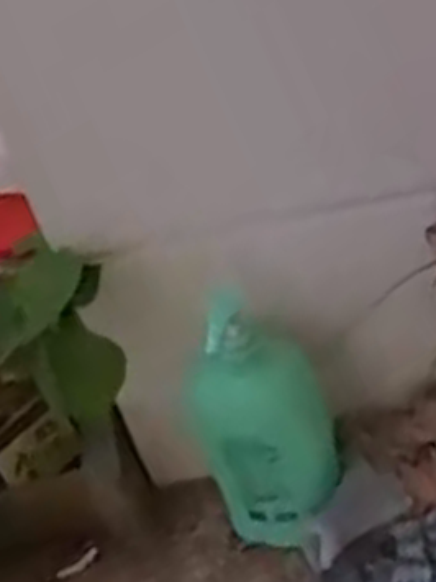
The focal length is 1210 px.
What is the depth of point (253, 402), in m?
0.896
